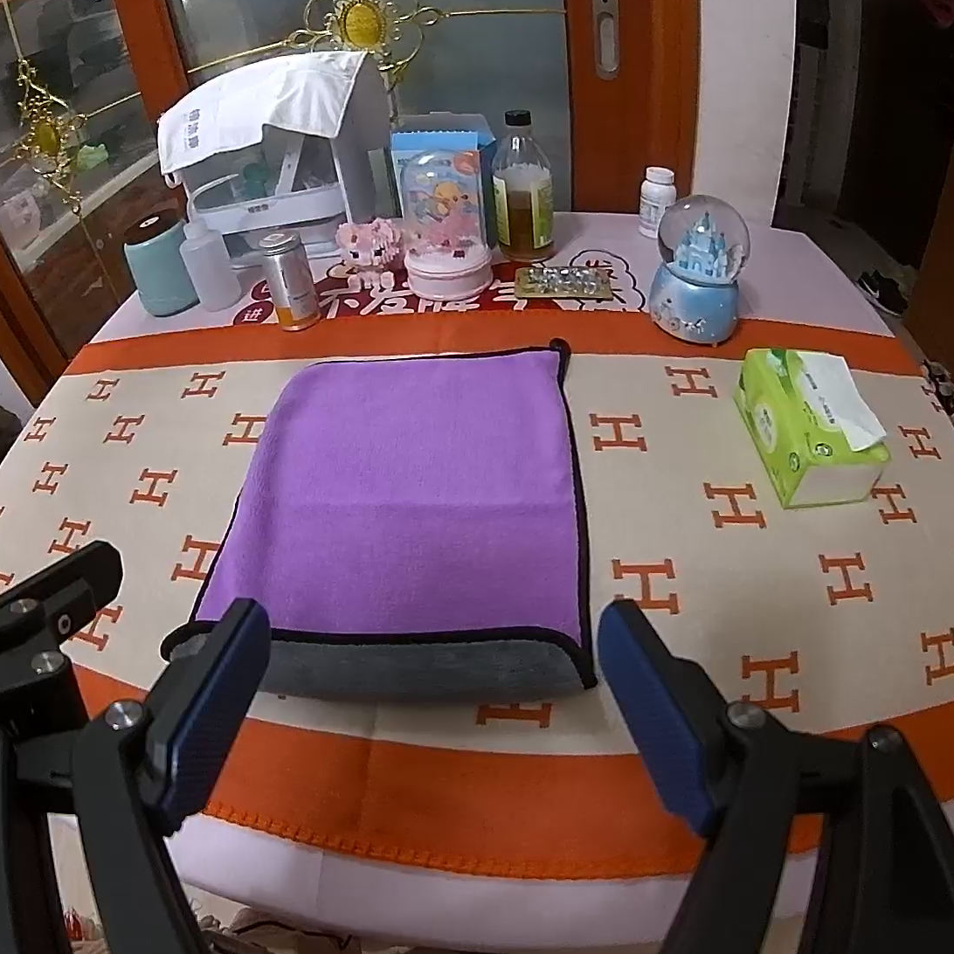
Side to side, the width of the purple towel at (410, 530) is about 284 mm.
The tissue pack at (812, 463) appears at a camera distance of 328 mm.
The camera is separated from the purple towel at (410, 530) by 403 mm.
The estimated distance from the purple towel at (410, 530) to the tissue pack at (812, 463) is 315 mm.
